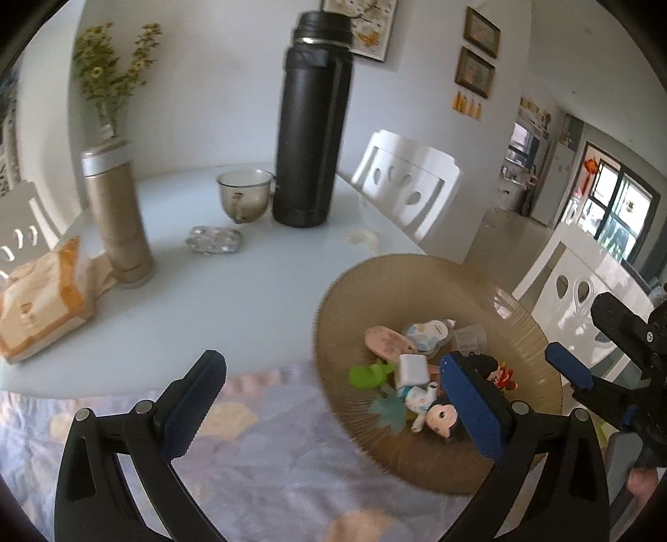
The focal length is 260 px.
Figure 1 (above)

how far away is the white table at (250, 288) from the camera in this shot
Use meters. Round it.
approx. 0.33 m
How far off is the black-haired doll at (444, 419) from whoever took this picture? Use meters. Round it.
approx. 0.16 m
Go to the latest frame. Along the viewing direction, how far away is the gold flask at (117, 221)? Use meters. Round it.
approx. 0.23 m
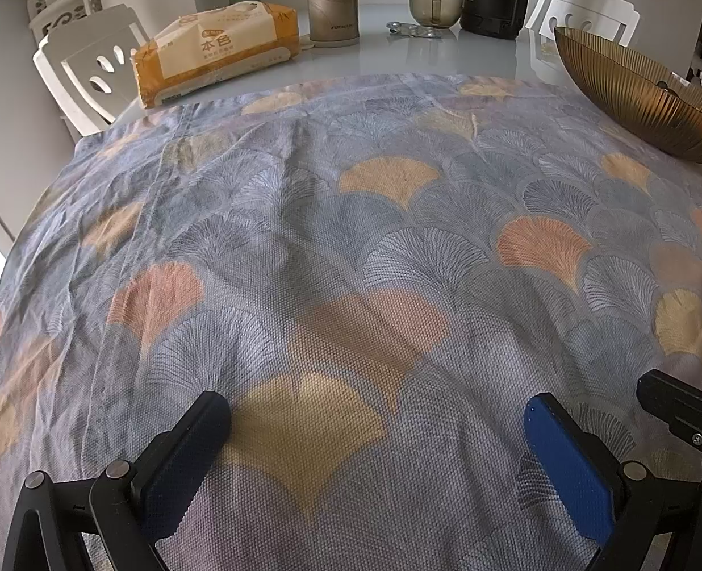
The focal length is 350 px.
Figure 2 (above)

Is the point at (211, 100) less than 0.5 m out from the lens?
yes
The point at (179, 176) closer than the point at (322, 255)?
no
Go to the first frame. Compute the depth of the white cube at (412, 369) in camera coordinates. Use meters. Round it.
approx. 0.21 m
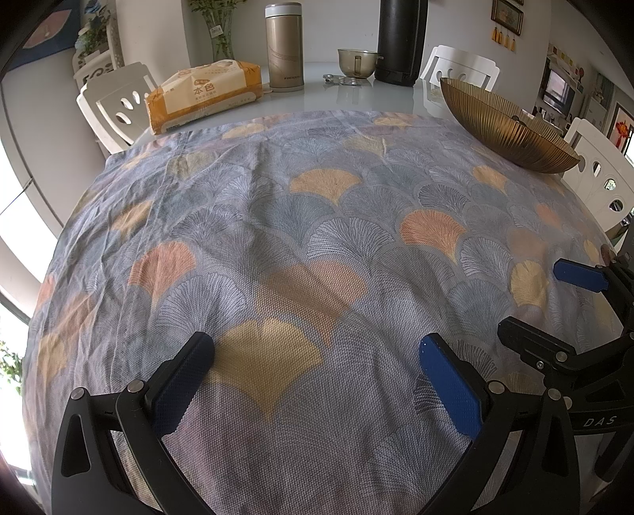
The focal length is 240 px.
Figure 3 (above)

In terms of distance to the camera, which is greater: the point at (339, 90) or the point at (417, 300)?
the point at (339, 90)
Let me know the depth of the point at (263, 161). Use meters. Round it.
approx. 0.21 m
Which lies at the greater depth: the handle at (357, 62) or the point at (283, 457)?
the handle at (357, 62)
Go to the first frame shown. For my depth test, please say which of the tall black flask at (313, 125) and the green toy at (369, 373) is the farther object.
the tall black flask
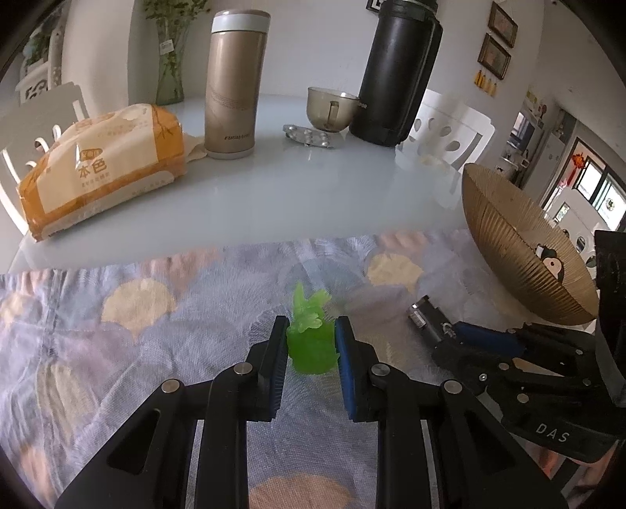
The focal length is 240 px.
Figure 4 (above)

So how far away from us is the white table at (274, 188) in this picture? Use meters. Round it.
approx. 0.24 m
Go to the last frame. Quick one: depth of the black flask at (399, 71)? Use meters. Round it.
approx. 0.31 m
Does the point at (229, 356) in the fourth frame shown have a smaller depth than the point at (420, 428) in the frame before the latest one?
no
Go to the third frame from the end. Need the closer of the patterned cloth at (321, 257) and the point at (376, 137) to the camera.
the patterned cloth at (321, 257)
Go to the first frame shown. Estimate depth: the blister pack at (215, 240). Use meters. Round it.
approx. 0.39 m
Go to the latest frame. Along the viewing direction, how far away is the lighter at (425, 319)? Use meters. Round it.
approx. 0.14 m
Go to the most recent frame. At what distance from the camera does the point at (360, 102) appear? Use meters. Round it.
approx. 0.40 m
